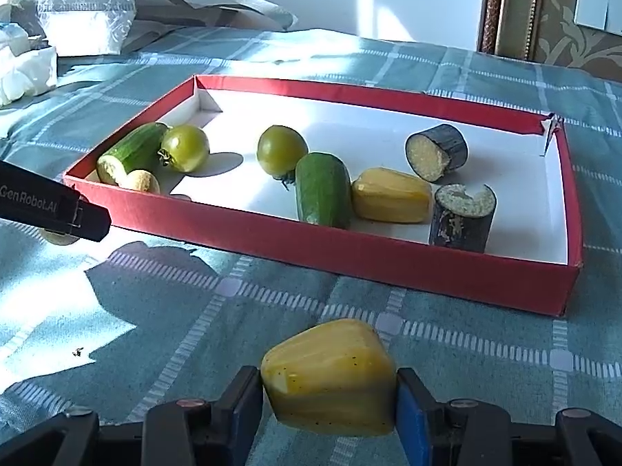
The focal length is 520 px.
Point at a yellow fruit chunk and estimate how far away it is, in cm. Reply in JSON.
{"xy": [329, 379], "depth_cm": 12.5}
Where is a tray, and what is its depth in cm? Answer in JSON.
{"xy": [364, 131], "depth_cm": 40.6}
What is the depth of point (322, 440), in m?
0.20
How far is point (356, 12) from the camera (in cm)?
77.9
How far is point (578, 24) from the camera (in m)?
0.60
